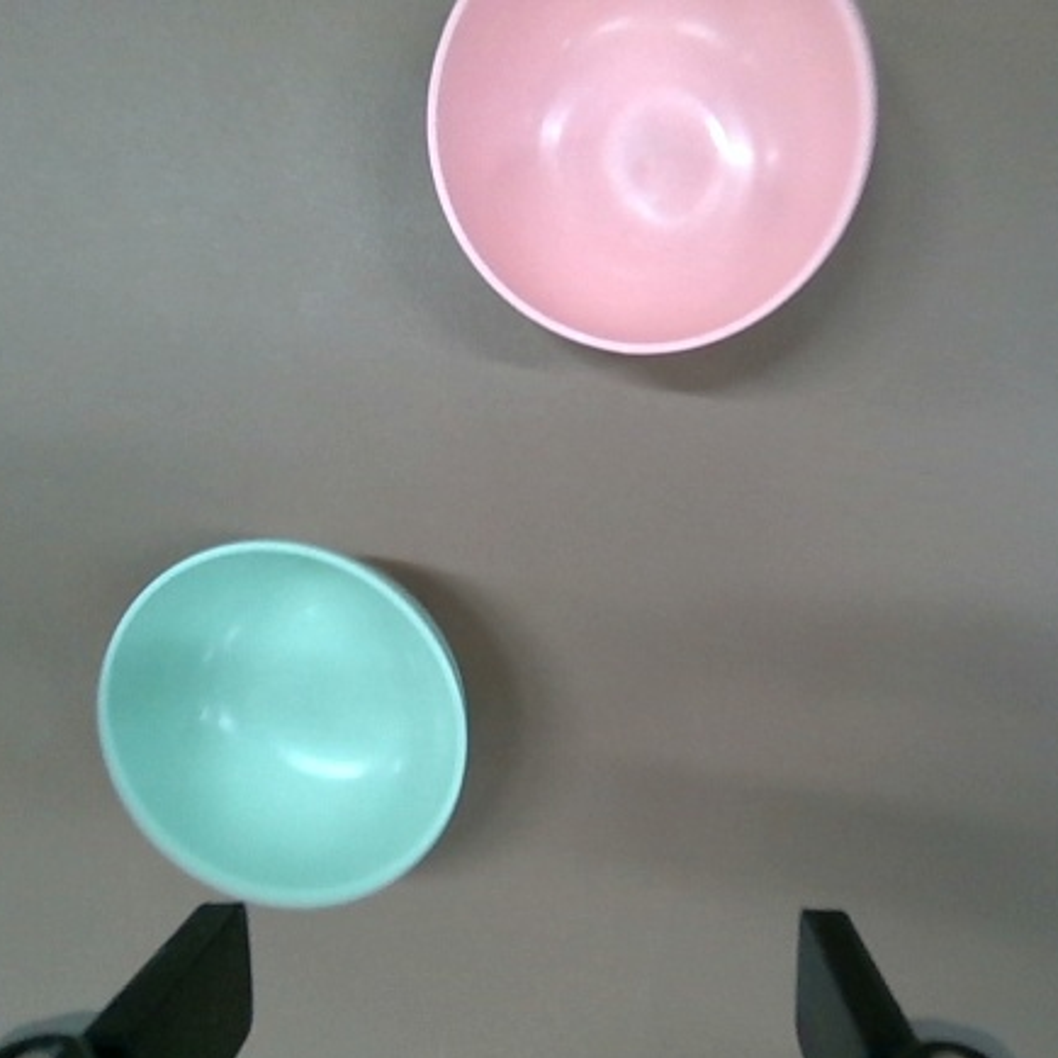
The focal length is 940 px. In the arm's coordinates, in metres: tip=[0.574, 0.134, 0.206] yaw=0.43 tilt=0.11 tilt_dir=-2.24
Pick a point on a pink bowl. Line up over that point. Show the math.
Pink bowl: at (650, 164)
Spot straight below the gripper: (613, 650)
Error right in the picture: about 0.016 m
Error up in the picture: about 0.177 m
Picture right, in the arm's axes = (cos(yaw), sin(yaw)) = (cos(0.43), sin(0.43)) = (0.909, 0.417)
Picture up, in the arm's axes = (-sin(yaw), cos(yaw)) = (-0.417, 0.909)
Move = error right * picture right + error up * picture up = 0.016 * (0.909, 0.417) + 0.177 * (-0.417, 0.909) = (-0.059, 0.168) m
Goal = tip + move = (0.574, 0.134) + (-0.059, 0.168) = (0.515, 0.302) m
Distance to move = sqrt((-0.059)^2 + 0.168^2) = 0.178 m
Lined up already (within 0.02 m)? 0.178 >= 0.02, so no
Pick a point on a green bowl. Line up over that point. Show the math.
Green bowl: at (278, 691)
Spot straight below the gripper: (613, 650)
Error right in the picture: about -0.137 m
Error up in the picture: about -0.018 m
Picture right, in the arm's axes = (cos(yaw), sin(yaw)) = (cos(0.43), sin(0.43)) = (0.909, 0.417)
Picture up, in the arm's axes = (-sin(yaw), cos(yaw)) = (-0.417, 0.909)
Move = error right * picture right + error up * picture up = -0.137 * (0.909, 0.417) + (-0.018) * (-0.417, 0.909) = (-0.117, -0.073) m
Goal = tip + move = (0.574, 0.134) + (-0.117, -0.073) = (0.457, 0.061) m
Distance to move = sqrt((-0.117)^2 + (-0.073)^2) = 0.138 m
Lined up already (within 0.02 m)? 0.138 >= 0.02, so no
